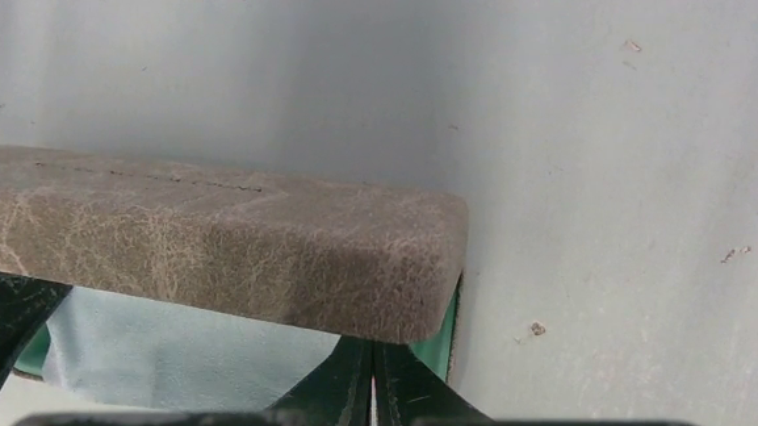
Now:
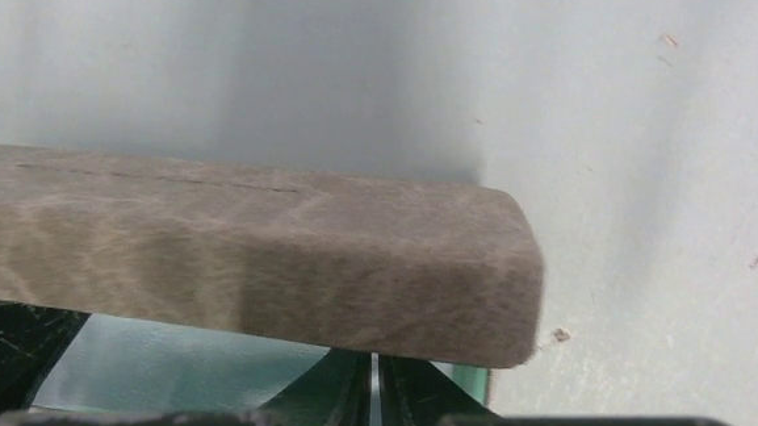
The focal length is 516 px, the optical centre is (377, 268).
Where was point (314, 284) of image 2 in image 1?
[243, 263]
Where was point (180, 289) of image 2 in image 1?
[141, 269]
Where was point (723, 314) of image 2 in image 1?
[697, 310]
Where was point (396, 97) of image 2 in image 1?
[377, 107]
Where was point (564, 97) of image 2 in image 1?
[533, 101]
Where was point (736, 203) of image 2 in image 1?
[706, 199]
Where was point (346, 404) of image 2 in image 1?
on the gripper
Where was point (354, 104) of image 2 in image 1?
[340, 114]
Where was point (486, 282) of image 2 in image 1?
[382, 266]
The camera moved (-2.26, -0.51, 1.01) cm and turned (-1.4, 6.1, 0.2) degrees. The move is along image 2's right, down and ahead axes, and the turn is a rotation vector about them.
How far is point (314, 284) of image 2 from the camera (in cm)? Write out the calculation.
In image 1: (243, 263)
Lens distortion: small
Corrected for the turn = (243, 263) rotated by (1.4, -6.1, -0.2) degrees = (182, 251)
Shift in x = 182 - 314 = -132 px
Pixels from centre = 182 - 377 = -195 px
Depth = (focal length × move right - pixels from centre × move ahead) / shift = (516 × (-2.26) - (-195) × 1.01) / (-132) = (-1166.16 - (-196.95)) / (-132) = -969.21 / (-132) = 7.3 cm
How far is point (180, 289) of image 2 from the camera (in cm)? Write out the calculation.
In image 1: (141, 269)
Lens distortion: small
Corrected for the turn = (141, 269) rotated by (1.4, -6.1, -0.2) degrees = (71, 257)
Shift in x = 71 - 180 = -109 px
Pixels from centre = 71 - 377 = -306 px
Depth = (focal length × move right - pixels from centre × move ahead) / shift = (516 × (-2.26) - (-306) × 1.01) / (-109) = (-1166.16 - (-309.06)) / (-109) = -857.1 / (-109) = 7.9 cm
